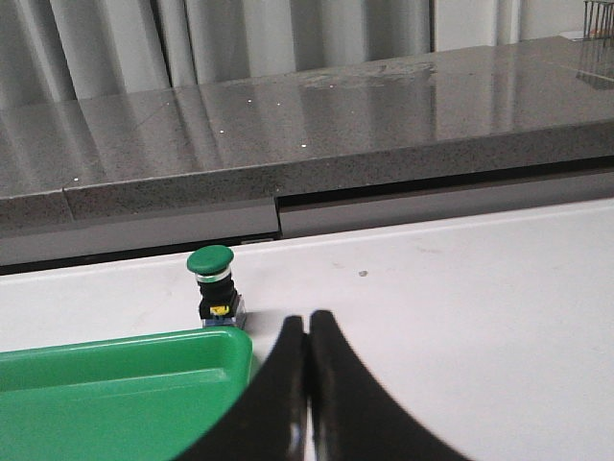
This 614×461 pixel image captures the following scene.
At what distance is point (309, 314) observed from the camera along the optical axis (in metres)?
0.43

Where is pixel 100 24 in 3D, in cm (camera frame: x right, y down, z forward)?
(-44.5, -42.6, 104.3)

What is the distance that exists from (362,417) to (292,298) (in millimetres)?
388

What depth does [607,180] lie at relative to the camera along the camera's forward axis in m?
0.55

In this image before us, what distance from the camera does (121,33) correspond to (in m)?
1.02

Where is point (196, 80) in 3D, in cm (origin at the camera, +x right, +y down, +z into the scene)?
(-24.3, -31.4, 107.0)

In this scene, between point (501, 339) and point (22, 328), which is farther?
point (22, 328)

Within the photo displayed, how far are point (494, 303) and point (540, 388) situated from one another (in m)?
0.10

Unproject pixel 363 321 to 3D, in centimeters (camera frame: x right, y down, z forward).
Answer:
(5.2, 8.9, 41.2)

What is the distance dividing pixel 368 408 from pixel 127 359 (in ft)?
1.16

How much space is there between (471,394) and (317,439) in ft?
0.89

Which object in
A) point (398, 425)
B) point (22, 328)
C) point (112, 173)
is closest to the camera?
point (398, 425)

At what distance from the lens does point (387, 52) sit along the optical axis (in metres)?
1.07

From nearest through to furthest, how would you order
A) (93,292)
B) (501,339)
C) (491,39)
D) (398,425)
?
1. (398,425)
2. (501,339)
3. (93,292)
4. (491,39)

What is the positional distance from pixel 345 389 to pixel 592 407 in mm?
306

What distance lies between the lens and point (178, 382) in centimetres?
37.4

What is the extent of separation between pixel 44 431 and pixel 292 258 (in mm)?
270

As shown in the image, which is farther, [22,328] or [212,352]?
[22,328]

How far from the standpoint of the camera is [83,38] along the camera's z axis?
1037 mm

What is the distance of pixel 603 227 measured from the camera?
502 millimetres

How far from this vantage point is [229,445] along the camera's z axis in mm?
64

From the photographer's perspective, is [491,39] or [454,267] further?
[491,39]

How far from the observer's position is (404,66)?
0.94 meters
